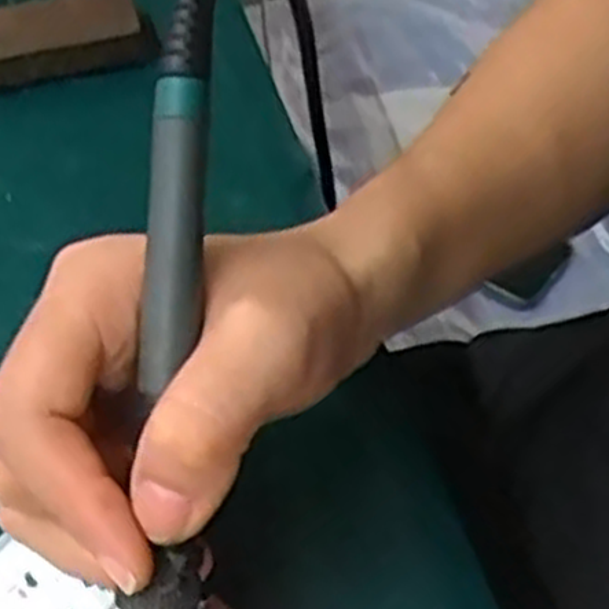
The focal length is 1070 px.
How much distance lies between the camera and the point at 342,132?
3.035 ft

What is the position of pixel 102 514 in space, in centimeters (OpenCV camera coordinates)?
(-4.2, 4.4, 21.7)

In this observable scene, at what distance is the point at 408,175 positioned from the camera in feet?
1.034

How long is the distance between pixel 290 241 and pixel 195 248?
0.039m

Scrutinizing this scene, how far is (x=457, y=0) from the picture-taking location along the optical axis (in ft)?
3.407

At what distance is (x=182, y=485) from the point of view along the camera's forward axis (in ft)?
0.707

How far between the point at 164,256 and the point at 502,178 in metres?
0.137

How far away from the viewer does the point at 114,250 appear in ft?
0.796

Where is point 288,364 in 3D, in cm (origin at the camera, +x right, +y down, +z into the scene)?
(-0.4, 1.3, 22.6)

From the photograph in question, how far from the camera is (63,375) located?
0.224 meters

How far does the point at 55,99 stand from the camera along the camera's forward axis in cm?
42.2

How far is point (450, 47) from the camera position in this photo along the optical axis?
1007mm

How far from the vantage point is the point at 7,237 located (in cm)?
38.3

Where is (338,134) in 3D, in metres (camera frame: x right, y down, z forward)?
(0.026, -0.140, 0.924)
